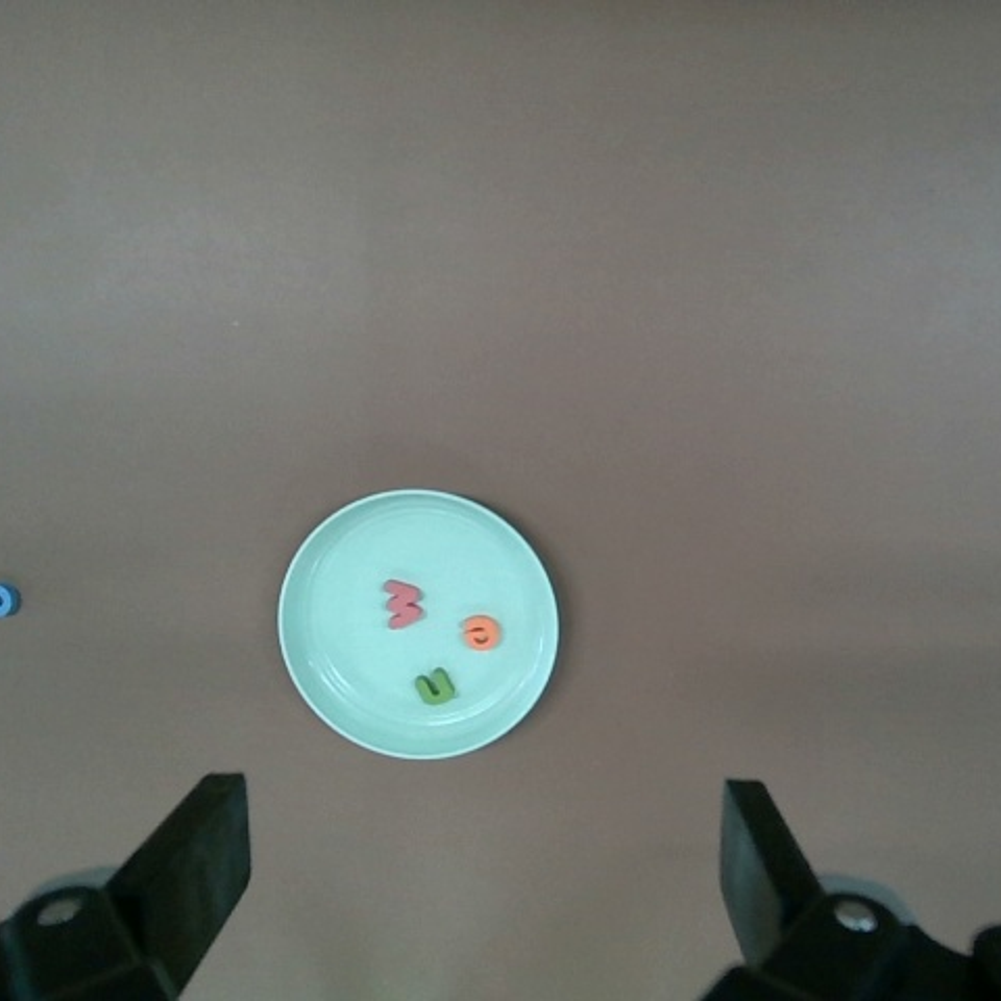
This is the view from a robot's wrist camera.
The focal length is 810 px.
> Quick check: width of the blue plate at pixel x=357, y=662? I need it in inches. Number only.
7.8
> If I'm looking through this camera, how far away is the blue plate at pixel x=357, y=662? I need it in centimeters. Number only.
59.8
